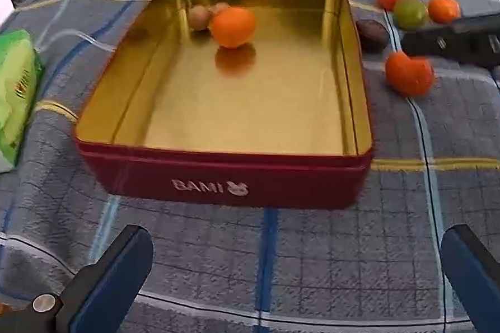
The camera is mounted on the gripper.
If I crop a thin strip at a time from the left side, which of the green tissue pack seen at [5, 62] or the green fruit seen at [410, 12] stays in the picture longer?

the green fruit

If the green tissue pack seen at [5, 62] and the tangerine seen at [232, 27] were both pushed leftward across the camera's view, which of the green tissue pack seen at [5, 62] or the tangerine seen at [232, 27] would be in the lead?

the green tissue pack

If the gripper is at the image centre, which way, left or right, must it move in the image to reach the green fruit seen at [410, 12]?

right

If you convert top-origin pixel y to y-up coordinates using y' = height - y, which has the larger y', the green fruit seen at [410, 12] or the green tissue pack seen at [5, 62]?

the green fruit

